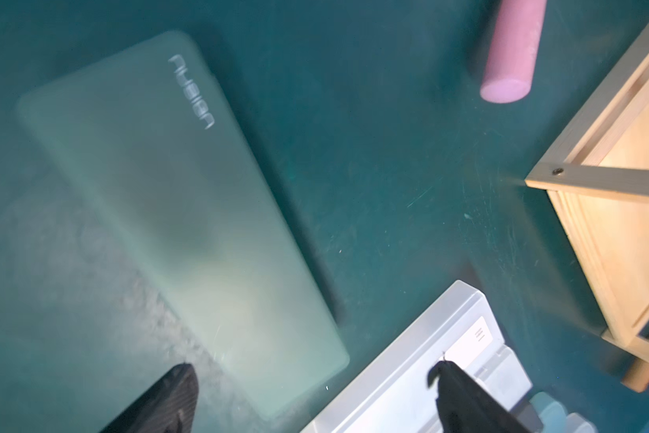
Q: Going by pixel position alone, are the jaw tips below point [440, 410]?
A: No.
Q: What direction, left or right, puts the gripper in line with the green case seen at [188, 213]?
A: Going by the photo, left.
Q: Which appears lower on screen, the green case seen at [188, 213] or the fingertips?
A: The fingertips are lower in the frame.
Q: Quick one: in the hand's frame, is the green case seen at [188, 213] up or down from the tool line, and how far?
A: It's 2.9 centimetres up in the gripper's frame.
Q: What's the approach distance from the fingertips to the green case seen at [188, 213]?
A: 5.0 centimetres along the approach axis.
